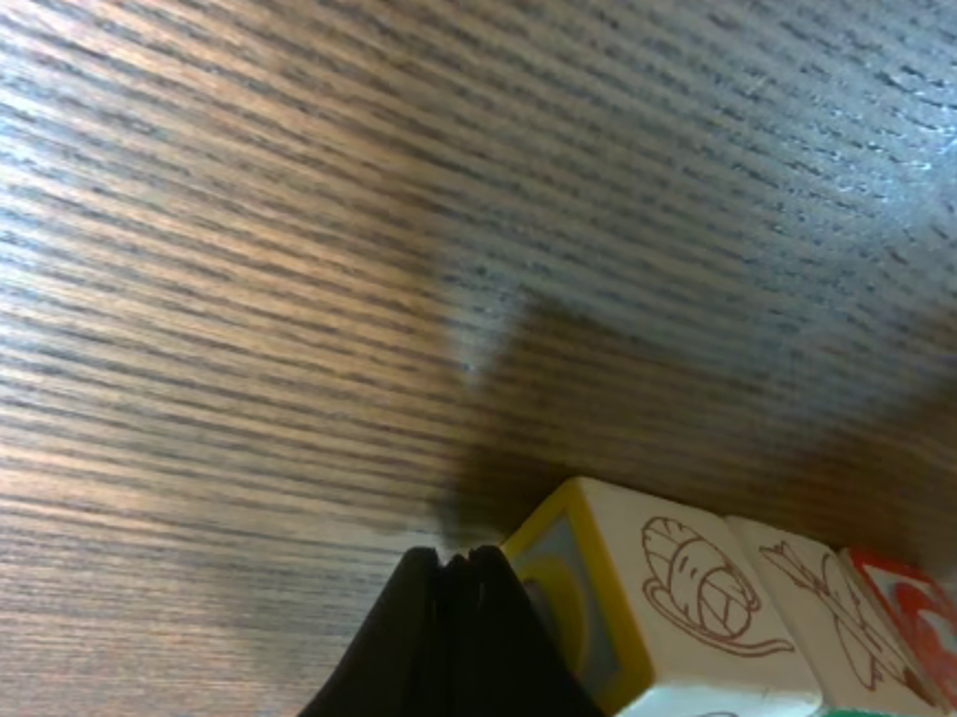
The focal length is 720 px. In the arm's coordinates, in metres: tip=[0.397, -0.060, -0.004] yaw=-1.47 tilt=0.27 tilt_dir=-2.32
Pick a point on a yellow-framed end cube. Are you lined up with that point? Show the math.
Yellow-framed end cube: at (639, 590)
Going straight down, the gripper lands at: (444, 523)
Gap right in the picture ≈ 0.021 m
Gap up in the picture ≈ 0.007 m, after correcting for the viewing angle (in raw pixels, the point is below the landing spot)
Picture right, in the arm's axes = (cos(yaw), sin(yaw)) = (cos(-1.47), sin(-1.47)) = (0.101, -0.995)
Picture up, in the arm's axes = (-sin(yaw), cos(yaw)) = (0.995, 0.101)
Move = gap right × picture right + gap up × picture up = 0.021 × (0.101, -0.995) + 0.007 × (0.995, 0.101) = (0.009, -0.020) m
New position = tip + move = (0.397, -0.060) + (0.009, -0.020) = (0.406, -0.080) m
Length of the move = √(0.009² + (-0.020)²) = 0.022 m
Lined up (within 0.02 m)? 0.022 ≥ 0.02, so no
